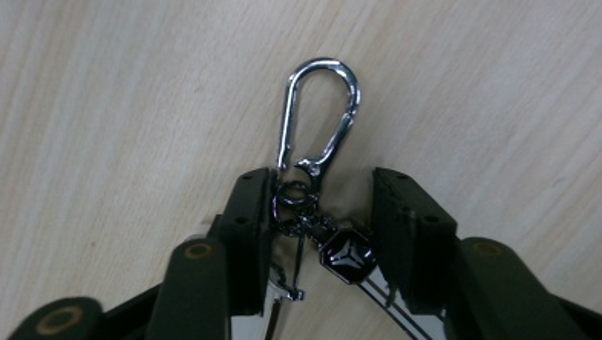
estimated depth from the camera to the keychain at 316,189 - 103 mm.
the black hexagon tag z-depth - 90 mm.
